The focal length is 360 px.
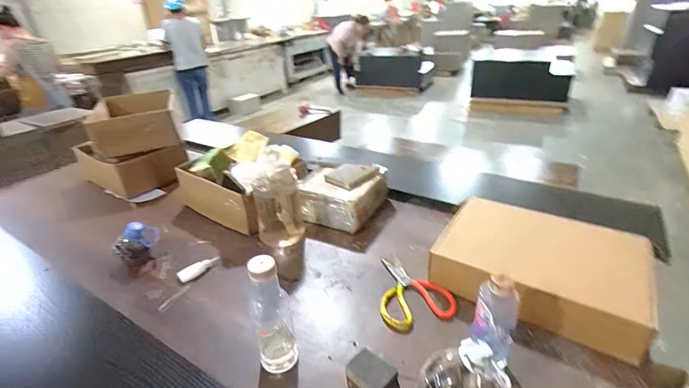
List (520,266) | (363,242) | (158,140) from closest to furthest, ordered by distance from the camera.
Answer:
(520,266), (363,242), (158,140)

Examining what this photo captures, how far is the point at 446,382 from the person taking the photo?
48.3 centimetres

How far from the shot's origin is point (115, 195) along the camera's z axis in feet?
3.803

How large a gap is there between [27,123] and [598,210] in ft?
7.862

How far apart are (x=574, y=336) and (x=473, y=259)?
21.7 cm

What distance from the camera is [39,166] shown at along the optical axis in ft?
5.579

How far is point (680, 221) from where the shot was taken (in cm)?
199.3

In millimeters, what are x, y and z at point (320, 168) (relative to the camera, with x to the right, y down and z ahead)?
(-71, -76, 1056)

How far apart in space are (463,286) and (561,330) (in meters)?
0.174

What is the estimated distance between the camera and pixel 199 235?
0.958 metres

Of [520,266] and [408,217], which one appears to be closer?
[520,266]

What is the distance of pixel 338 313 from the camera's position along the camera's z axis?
0.712 meters

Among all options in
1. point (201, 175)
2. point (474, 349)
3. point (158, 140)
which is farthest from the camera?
point (158, 140)

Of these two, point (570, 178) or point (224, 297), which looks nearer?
point (224, 297)

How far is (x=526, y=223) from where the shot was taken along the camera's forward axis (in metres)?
0.754

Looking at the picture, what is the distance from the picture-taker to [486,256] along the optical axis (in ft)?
2.475

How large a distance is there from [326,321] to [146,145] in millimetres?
914

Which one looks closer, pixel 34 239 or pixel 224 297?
pixel 224 297

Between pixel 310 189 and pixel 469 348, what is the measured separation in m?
0.586

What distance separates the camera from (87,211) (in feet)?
3.617

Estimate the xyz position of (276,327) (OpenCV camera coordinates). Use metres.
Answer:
(-0.105, 0.205, 0.555)

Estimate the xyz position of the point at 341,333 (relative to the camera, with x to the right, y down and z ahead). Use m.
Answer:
(-0.005, 0.258, 0.669)

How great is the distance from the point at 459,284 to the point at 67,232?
1.034m
